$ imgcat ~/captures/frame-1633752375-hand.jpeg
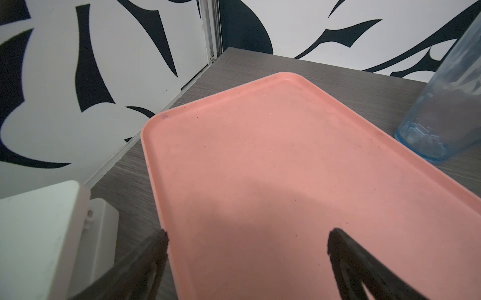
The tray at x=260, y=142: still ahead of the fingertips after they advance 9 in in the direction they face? no
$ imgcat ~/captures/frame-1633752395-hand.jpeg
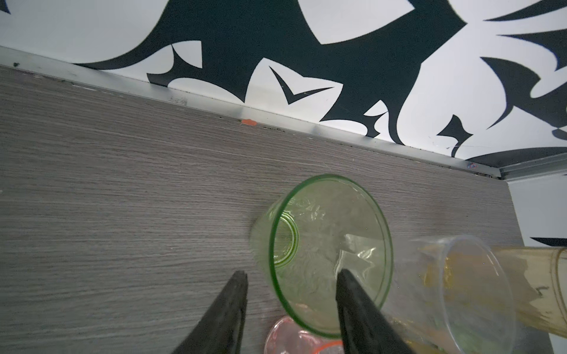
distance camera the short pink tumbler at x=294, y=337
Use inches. 8.8 in
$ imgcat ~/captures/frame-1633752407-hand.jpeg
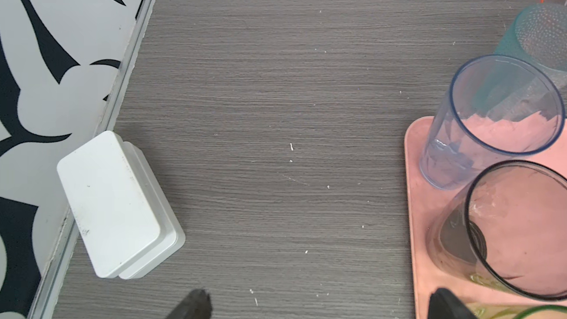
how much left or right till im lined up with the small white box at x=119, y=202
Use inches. left: 7.8 in
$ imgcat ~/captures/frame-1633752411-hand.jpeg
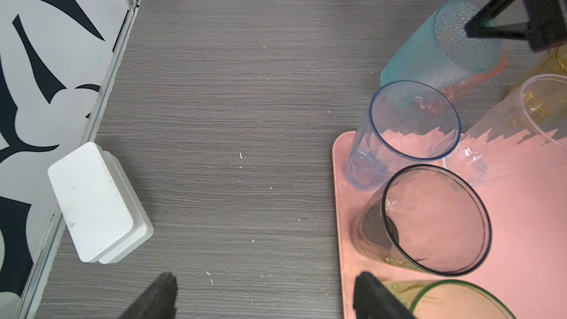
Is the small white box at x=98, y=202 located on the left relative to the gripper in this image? yes
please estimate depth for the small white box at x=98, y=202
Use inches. 11.6 in
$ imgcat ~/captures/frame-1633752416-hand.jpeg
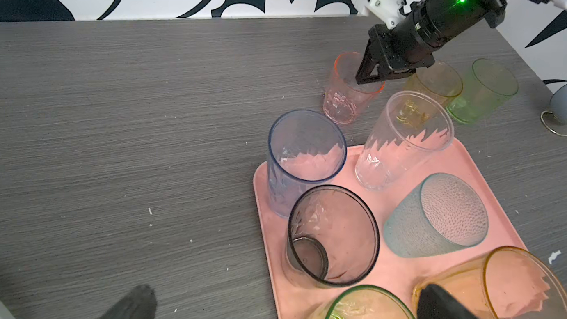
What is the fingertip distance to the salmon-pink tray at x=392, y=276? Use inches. 13.0 in
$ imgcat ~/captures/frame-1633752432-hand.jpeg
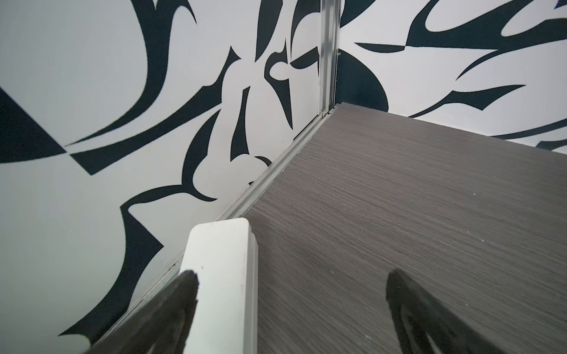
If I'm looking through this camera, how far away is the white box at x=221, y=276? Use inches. 7.3 in
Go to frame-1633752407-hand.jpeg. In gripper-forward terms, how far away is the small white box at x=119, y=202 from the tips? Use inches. 7.1 in
